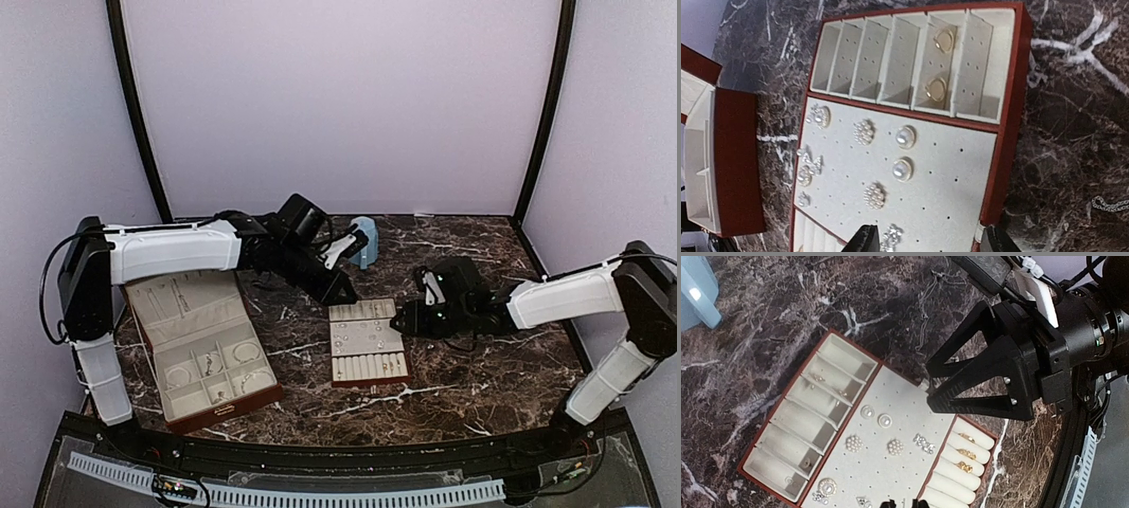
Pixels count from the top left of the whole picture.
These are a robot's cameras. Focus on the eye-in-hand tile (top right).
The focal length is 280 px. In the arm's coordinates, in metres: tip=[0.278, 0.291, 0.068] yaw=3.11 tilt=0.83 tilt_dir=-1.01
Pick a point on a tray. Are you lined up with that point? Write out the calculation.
Tray: pixel (1008, 122)
Where the gripper would land if it went straight down: (962, 222)
Error right in the picture ≈ 0.022 m
Error up in the picture ≈ 0.045 m
Picture right, in the arm's axes = (cos(yaw), sin(yaw)) = (cos(3.11), sin(3.11)) = (-1.000, 0.032)
Picture up, in the arm's axes = (-sin(yaw), cos(yaw)) = (-0.032, -1.000)
Move = error right · picture right + error up · picture up = 0.022 · (-1.000, 0.032) + 0.045 · (-0.032, -1.000) = (-0.023, -0.044) m
Goal = tip + move = (0.278, 0.291) + (-0.023, -0.044) = (0.255, 0.247) m
Length of the move = √((-0.023)² + (-0.044)²) = 0.050 m
Lined up (within 0.02 m)? 0.050 ≥ 0.02, so no
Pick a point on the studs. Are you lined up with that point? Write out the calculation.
Studs: pixel (873, 194)
Where the gripper would land if it went straight down: (962, 222)
Error right in the picture ≈ -0.051 m
Error up in the picture ≈ 0.009 m
Picture right, in the arm's axes = (cos(yaw), sin(yaw)) = (cos(3.11), sin(3.11)) = (-1.000, 0.032)
Picture up, in the arm's axes = (-sin(yaw), cos(yaw)) = (-0.032, -1.000)
Move = error right · picture right + error up · picture up = -0.051 · (-1.000, 0.032) + 0.009 · (-0.032, -1.000) = (0.051, -0.011) m
Goal = tip + move = (0.278, 0.291) + (0.051, -0.011) = (0.329, 0.280) m
Length of the move = √(0.051² + (-0.011)²) = 0.052 m
Lined up (within 0.02 m)? 0.052 ≥ 0.02, so no
